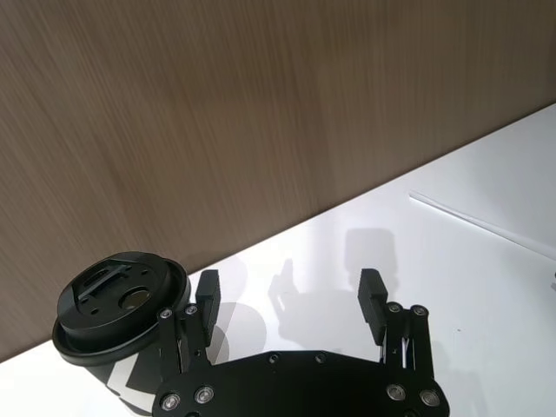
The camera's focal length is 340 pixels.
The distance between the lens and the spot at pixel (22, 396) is 30cm.
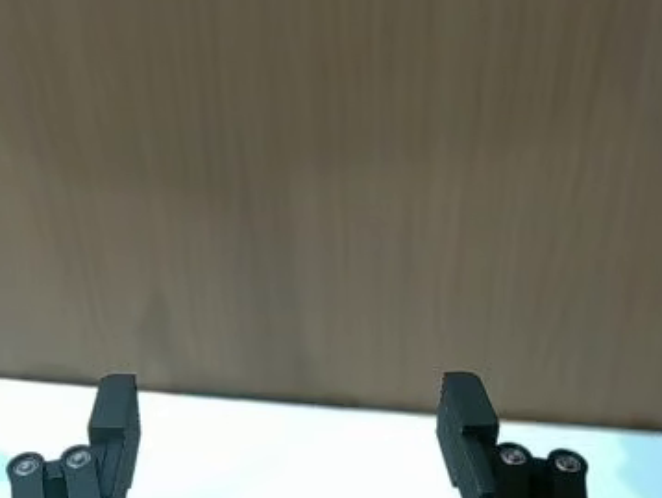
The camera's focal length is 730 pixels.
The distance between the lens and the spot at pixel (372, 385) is 50cm.
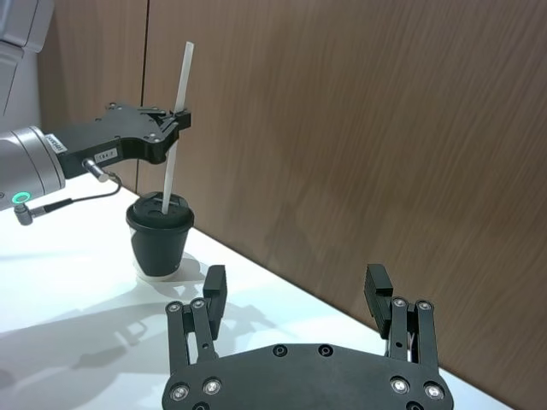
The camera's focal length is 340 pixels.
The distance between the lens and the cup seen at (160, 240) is 43cm.
